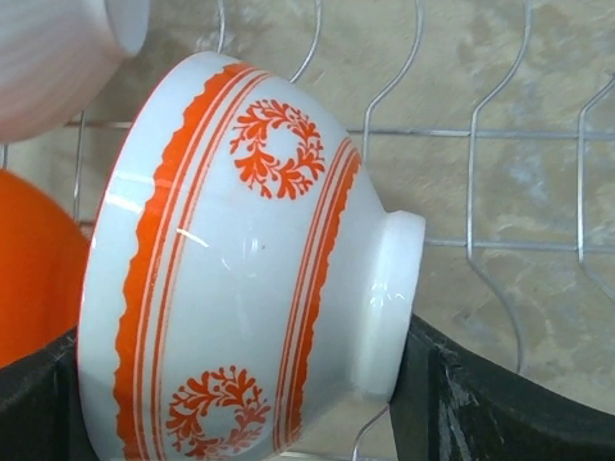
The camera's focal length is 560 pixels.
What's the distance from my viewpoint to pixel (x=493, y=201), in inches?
Roughly 10.0 in.
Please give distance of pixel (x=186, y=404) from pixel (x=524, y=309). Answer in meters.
About 0.187 m apart.
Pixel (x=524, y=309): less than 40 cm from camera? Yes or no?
yes
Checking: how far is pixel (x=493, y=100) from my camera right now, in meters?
That's 0.260 m.
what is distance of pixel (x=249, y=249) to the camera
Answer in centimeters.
I'd say 10.2 cm.
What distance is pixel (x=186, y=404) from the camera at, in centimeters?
10.3 cm from the camera.
